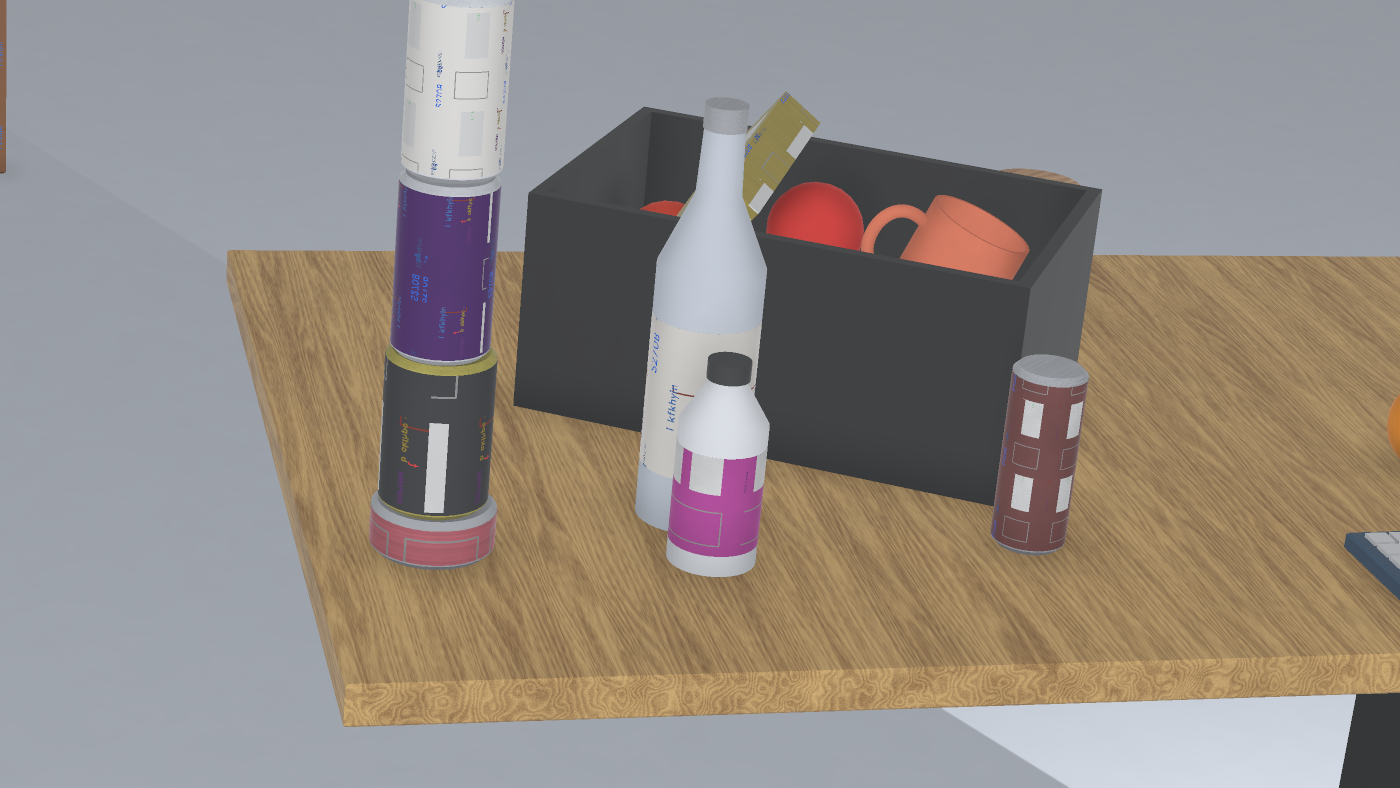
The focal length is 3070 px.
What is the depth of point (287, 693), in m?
3.476
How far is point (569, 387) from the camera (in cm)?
230.7
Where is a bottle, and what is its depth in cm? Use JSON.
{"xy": [700, 300], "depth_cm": 207.4}
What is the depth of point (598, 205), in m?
2.251
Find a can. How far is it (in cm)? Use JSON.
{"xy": [444, 270], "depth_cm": 196.9}
